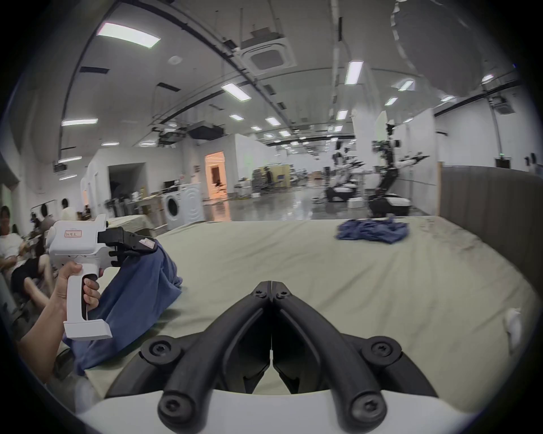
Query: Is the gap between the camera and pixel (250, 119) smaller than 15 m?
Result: Yes
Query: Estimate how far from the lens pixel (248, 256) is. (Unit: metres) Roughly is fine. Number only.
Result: 0.6
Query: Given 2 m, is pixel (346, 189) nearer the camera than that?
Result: No
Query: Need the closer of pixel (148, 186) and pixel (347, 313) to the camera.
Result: pixel (347, 313)
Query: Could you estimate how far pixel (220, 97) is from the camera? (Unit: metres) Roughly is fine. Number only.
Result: 4.9
